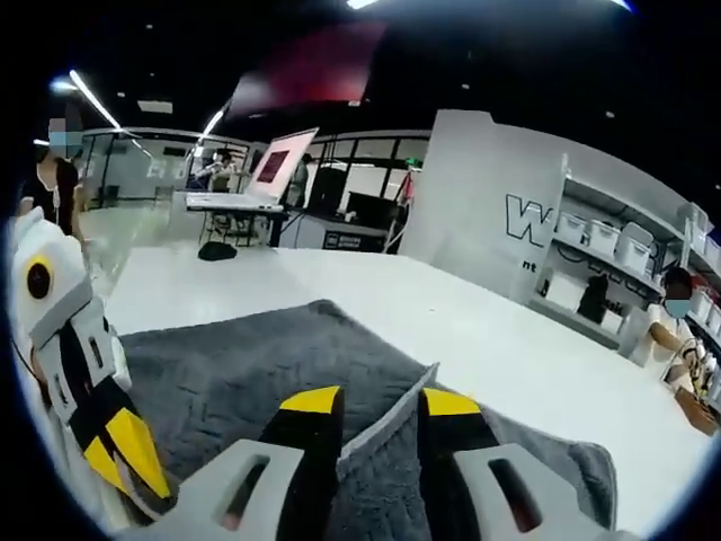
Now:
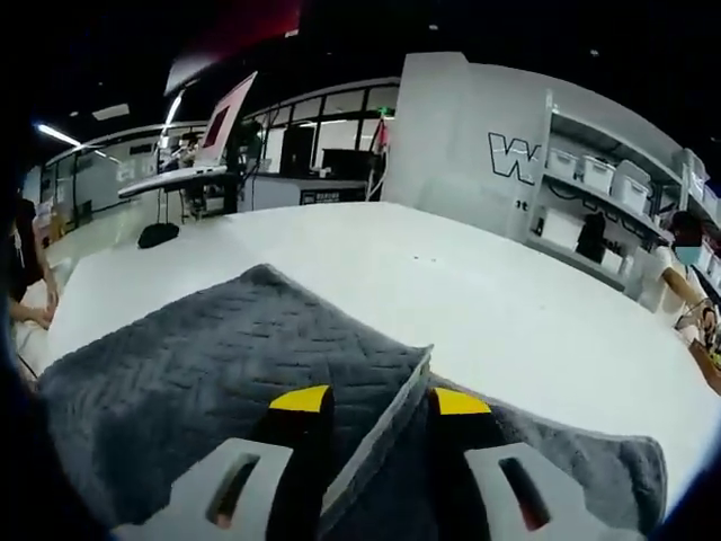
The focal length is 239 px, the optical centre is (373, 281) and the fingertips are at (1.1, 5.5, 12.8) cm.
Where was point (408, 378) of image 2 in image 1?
[415, 384]
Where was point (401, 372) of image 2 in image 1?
[409, 383]
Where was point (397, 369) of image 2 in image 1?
[407, 381]
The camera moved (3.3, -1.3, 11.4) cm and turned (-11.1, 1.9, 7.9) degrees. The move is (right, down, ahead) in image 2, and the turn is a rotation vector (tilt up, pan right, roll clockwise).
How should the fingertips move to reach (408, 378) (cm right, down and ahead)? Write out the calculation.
In image 1: (415, 384)
Lens distortion: too large to triangulate
Depth by eye ~ 15.3 cm
Right of the camera ~ 2.4 cm
Down from the camera ~ 6.7 cm
From the fingertips = (right, down, depth) - fingertips = (2.4, 6.7, 15.3) - (1.1, 5.5, 12.8) = (1.3, 1.2, 2.5) cm
Would the fingertips close on that exact spot? no
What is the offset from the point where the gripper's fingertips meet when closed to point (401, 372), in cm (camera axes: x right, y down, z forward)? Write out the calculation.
In image 1: (409, 383)
Lens distortion: too large to triangulate
Depth by eye ~ 15.7 cm
Right of the camera ~ 1.9 cm
Down from the camera ~ 6.4 cm
From the fingertips = (right, down, depth) - fingertips = (1.9, 6.4, 15.7) - (1.1, 5.5, 12.8) = (0.8, 0.9, 2.9) cm
Would the fingertips close on that exact spot? no
